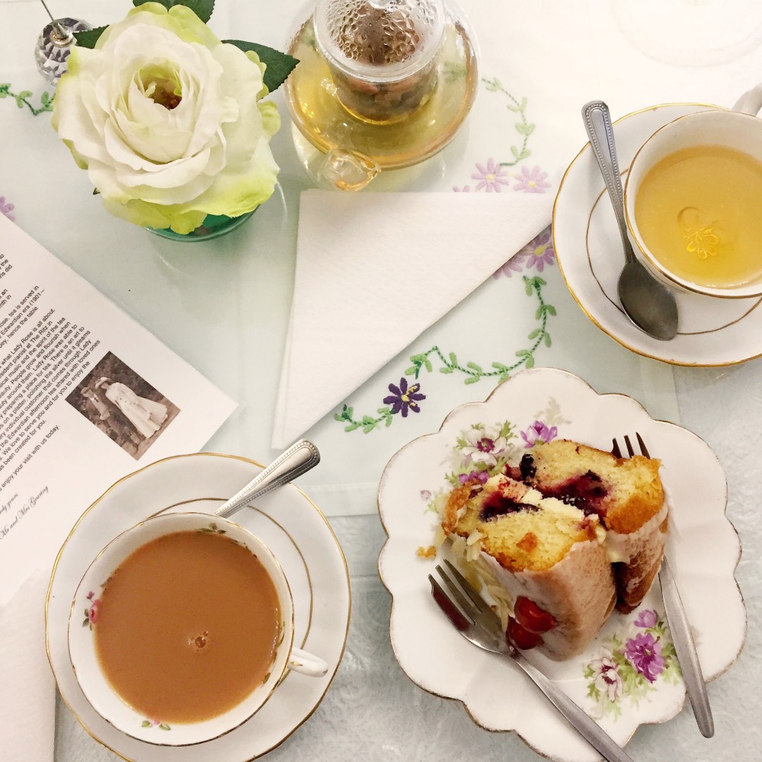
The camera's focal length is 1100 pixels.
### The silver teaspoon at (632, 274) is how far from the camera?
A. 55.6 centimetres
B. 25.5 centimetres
A.

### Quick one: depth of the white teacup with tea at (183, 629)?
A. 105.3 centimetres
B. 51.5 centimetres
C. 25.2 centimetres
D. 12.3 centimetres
B.

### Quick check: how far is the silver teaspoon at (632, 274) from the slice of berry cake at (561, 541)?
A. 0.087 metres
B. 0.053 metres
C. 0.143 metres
C.

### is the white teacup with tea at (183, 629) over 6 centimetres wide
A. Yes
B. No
A.

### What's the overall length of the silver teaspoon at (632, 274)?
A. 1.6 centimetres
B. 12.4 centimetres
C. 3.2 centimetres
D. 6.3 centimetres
B.

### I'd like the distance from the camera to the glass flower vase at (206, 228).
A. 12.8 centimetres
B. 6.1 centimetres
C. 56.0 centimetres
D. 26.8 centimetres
C.

